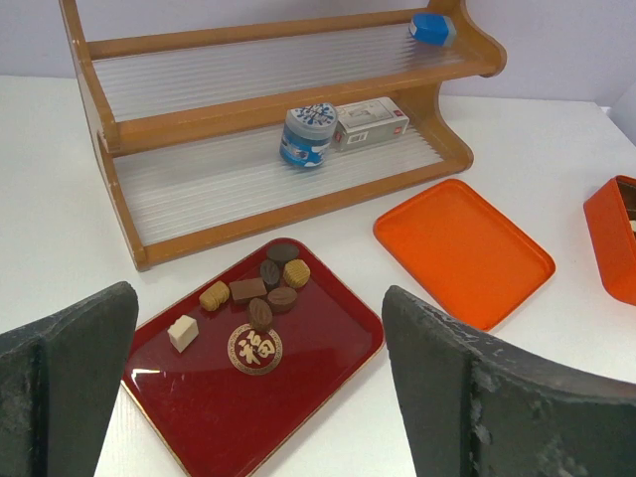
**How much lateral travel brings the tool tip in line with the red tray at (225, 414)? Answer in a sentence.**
In the left-right direction, the red tray at (225, 414) is displaced from the claw by 0.040 m to the left.

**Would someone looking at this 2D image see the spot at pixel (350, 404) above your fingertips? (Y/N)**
N.

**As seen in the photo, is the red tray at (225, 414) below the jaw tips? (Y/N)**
Y.

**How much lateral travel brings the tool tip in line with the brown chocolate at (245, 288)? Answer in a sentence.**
In the left-right direction, the brown chocolate at (245, 288) is displaced from the claw by 0.026 m to the left.

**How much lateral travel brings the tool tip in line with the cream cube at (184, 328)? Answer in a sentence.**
In the left-right direction, the cream cube at (184, 328) is displaced from the claw by 0.082 m to the left.

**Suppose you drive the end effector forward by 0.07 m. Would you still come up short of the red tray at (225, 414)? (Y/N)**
N

